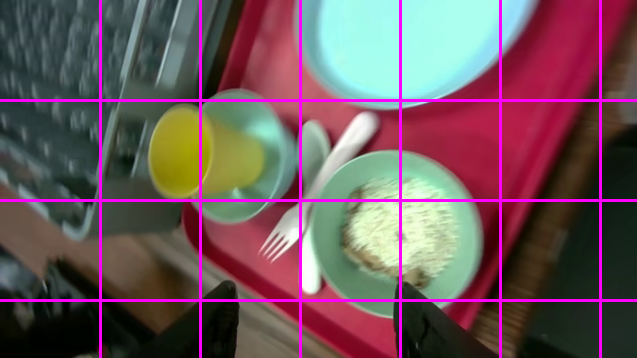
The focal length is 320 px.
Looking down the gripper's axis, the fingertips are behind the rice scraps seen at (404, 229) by 144 mm.
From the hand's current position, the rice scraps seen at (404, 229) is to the right.
